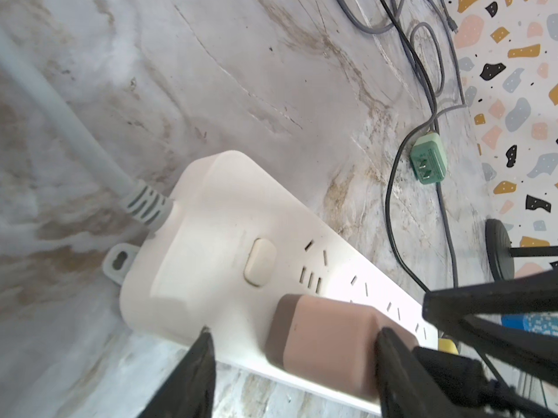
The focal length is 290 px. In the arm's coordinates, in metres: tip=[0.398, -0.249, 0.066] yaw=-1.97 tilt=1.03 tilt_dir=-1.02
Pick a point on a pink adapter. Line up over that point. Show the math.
Pink adapter: pixel (328, 343)
Spot straight below the gripper: (245, 335)
Gap right in the image ≈ 0.013 m
Gap up in the image ≈ -0.001 m
Image right, in the arm's axes = (cos(yaw), sin(yaw)) = (cos(-1.97), sin(-1.97)) = (-0.389, -0.921)
Image up, in the arm's axes = (-sin(yaw), cos(yaw)) = (0.921, -0.389)
Move = gap right × image right + gap up × image up = 0.013 × (-0.389, -0.921) + (-0.001) × (0.921, -0.389) = (-0.006, -0.012) m
Goal = tip + move = (0.398, -0.249) + (-0.006, -0.012) = (0.392, -0.261) m
Distance to move = √((-0.006)² + (-0.012)²) = 0.013 m
Already lined up (within 0.02 m)? 0.013 < 0.02, so yes
